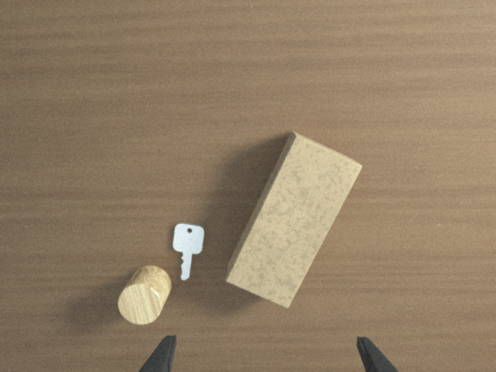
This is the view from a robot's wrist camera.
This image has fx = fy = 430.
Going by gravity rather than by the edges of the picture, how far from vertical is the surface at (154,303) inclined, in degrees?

90 degrees

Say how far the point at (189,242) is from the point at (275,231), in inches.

2.9 inches

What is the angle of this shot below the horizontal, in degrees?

78 degrees

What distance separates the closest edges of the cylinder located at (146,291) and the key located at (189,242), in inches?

0.4 inches

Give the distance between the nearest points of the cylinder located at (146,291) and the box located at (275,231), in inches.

1.9 inches

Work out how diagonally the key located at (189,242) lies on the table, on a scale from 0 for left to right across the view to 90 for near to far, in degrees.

81 degrees

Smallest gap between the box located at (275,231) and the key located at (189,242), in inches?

0.9 inches

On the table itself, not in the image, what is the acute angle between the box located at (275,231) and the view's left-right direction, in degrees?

65 degrees

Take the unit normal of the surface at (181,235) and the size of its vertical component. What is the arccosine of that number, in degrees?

0 degrees

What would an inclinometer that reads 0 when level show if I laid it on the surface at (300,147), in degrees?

0 degrees

